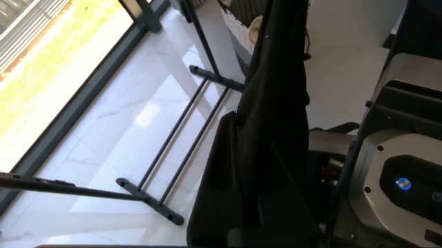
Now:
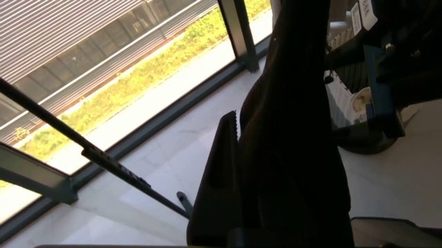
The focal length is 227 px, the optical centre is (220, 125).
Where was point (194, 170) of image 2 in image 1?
[127, 152]
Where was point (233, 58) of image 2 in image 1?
[131, 22]
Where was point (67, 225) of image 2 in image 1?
out of view
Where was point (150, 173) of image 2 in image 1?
[79, 172]
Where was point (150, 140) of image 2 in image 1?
[67, 138]
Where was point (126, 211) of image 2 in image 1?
[66, 220]
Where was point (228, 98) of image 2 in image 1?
[140, 66]
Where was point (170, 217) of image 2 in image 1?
[117, 206]
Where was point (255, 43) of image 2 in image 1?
[149, 1]
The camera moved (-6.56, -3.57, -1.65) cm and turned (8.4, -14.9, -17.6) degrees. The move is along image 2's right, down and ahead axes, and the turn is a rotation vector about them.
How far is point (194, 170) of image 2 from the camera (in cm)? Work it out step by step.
Same point in image 1: (127, 152)
Lens distortion: small
Corrected for the turn = (127, 152) rotated by (-8.4, 14.9, 17.6) degrees = (180, 164)
Disparity in x = 180 - 194 = -14 px
Pixels from centre = 180 - 220 = -40 px
Depth = (focal length · move right - pixels from centre · move ahead) / disparity = (227 · (-6.56) - (-40) · (-1.65)) / (-14) = (-1489.12 - 66) / (-14) = -1555.12 / (-14) = 111.1 cm
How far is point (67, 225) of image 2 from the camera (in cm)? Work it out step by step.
Same point in image 1: out of view, so can't triangulate
Depth by eye ≈ 109.8 cm
